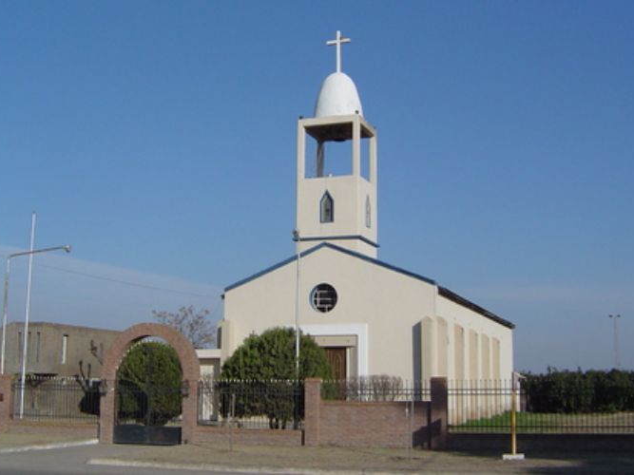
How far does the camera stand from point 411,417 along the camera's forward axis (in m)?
24.7

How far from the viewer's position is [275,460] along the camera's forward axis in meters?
22.1

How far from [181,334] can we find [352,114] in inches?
560

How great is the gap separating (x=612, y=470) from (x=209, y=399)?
13.7m

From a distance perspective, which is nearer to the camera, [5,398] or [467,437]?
[467,437]

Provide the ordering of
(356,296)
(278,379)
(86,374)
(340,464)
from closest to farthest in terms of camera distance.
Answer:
1. (340,464)
2. (278,379)
3. (356,296)
4. (86,374)

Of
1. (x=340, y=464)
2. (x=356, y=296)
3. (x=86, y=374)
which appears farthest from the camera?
(x=86, y=374)

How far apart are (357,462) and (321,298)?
47.4 feet

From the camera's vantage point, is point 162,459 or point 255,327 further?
point 255,327

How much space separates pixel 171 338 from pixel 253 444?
13.6ft

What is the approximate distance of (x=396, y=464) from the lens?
21407 mm

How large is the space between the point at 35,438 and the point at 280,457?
29.6 feet

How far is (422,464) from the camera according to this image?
21.3m

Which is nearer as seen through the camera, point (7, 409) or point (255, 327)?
point (7, 409)

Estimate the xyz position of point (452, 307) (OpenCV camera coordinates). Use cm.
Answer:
(567, 291, 3770)

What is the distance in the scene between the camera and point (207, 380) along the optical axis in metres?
27.7

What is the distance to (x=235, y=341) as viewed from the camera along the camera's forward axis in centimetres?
3622

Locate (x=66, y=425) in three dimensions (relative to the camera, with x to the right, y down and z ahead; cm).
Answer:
(-794, 594, 2871)

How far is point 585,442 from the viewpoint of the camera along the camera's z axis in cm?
2383

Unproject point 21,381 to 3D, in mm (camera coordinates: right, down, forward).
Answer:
(-10091, 4916, 30992)

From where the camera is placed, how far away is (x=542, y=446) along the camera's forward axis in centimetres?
2417

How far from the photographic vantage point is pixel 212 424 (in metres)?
29.3

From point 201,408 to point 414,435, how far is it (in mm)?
8602
